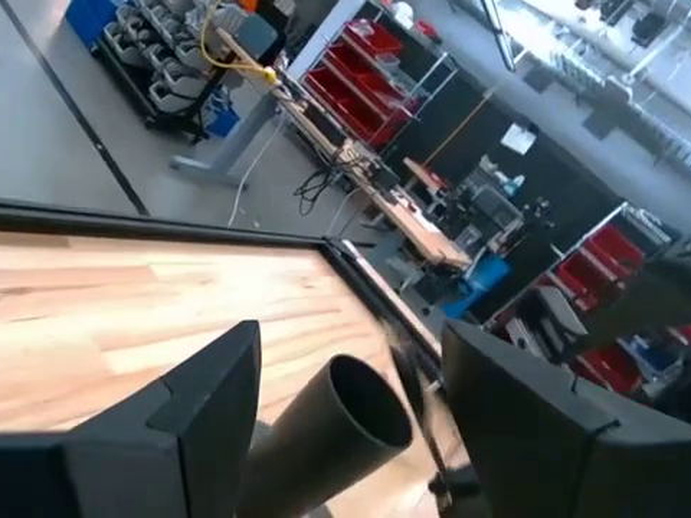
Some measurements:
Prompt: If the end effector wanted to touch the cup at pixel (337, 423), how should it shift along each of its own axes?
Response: right 0.5 centimeters; down 13.5 centimeters; forward 13.9 centimeters

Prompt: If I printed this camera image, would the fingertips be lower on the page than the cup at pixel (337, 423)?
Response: no

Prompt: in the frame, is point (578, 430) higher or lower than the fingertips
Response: lower

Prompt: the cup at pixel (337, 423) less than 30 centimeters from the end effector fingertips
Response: yes

